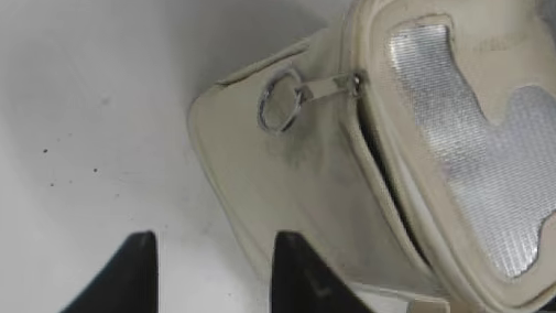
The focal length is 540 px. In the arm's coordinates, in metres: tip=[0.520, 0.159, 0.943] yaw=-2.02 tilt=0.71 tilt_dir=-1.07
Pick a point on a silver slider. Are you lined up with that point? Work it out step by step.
Silver slider: pixel (357, 82)
Going straight down, the gripper lands at: (53, 246)
Offset right in the image ~ 0.078 m
Offset up in the image ~ 0.062 m
Image right, in the arm's axes = (cos(yaw), sin(yaw)) = (cos(-2.02), sin(-2.02)) = (-0.434, -0.901)
Image up, in the arm's axes = (-sin(yaw), cos(yaw)) = (0.901, -0.434)
Move = offset right * image right + offset up * image up = 0.078 * (-0.434, -0.901) + 0.062 * (0.901, -0.434) = (0.022, -0.097) m
Target = tip + move = (0.520, 0.159) + (0.022, -0.097) = (0.542, 0.062) m
Length of the move = sqrt(0.022**2 + (-0.097)**2) = 0.099 m
Lined up (within 0.02 m)? 0.099 >= 0.02, so no
